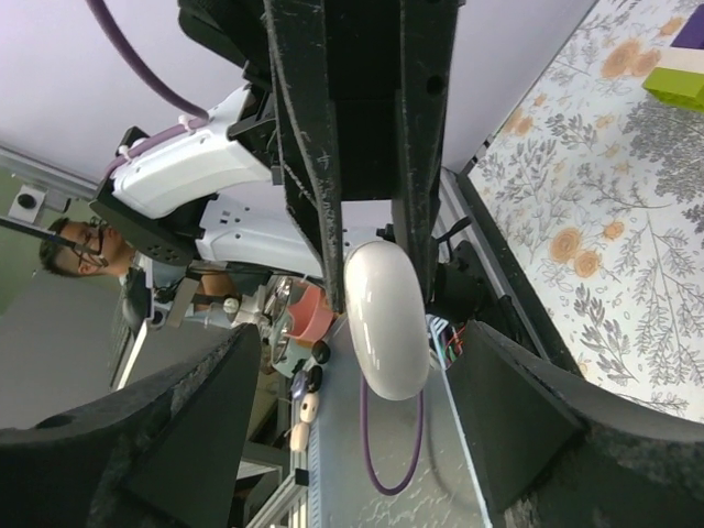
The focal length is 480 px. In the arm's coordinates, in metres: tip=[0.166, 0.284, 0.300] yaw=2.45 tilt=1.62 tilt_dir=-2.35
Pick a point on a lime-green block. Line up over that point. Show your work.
Lime-green block: pixel (688, 90)
Going straight down, the gripper lands at: (361, 327)
Gap right in the image ≈ 0.095 m
Gap up in the image ≈ 0.289 m
Image right, in the arm's axes = (cos(yaw), sin(yaw)) = (cos(2.45), sin(2.45)) = (-0.770, 0.638)
Image up, in the arm's axes = (-sin(yaw), cos(yaw)) = (-0.638, -0.770)
Move = gap right · image right + gap up · image up = 0.095 · (-0.770, 0.638) + 0.289 · (-0.638, -0.770) = (-0.258, -0.162) m
Target = tip + move = (0.166, 0.284) + (-0.258, -0.162) = (-0.092, 0.122) m
Distance to move = √((-0.258)² + (-0.162)²) = 0.305 m
Lined up already (within 0.02 m)? 0.305 ≥ 0.02, so no
